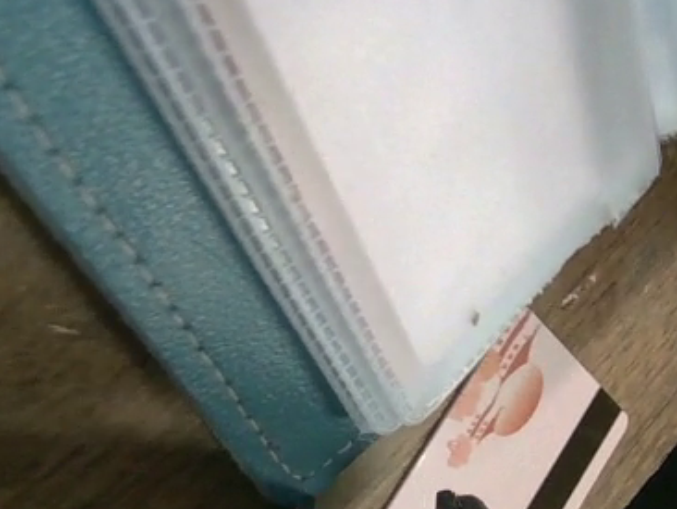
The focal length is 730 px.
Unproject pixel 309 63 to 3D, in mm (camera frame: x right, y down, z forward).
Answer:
(-2, -16, 63)

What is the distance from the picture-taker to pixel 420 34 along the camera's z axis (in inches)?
2.74

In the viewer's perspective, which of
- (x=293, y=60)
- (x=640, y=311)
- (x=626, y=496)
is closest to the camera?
(x=293, y=60)

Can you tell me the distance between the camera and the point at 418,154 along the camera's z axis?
74 millimetres

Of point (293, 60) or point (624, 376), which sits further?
point (624, 376)

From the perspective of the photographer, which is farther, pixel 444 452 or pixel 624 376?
pixel 624 376

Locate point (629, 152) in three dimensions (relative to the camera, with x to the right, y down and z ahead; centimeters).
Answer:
(3.9, -1.4, 9.7)

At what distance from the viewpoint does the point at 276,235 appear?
2.61 inches

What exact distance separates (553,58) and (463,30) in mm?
15

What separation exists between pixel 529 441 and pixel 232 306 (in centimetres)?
7.5

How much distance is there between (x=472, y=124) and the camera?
77mm

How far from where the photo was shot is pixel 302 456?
0.275 ft

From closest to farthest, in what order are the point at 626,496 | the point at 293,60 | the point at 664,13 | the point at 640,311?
the point at 293,60 < the point at 664,13 < the point at 640,311 < the point at 626,496

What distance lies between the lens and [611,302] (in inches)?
5.00

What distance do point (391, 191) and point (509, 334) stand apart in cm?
4.7

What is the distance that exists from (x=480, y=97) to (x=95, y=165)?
0.131ft

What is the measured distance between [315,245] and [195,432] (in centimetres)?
2.9

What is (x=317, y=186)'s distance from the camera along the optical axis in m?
0.067

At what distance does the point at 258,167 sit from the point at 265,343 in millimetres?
20

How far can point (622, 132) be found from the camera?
9.4 cm

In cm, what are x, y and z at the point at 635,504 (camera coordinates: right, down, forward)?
(8.0, 6.7, 18.9)

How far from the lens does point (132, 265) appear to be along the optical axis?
0.065 metres
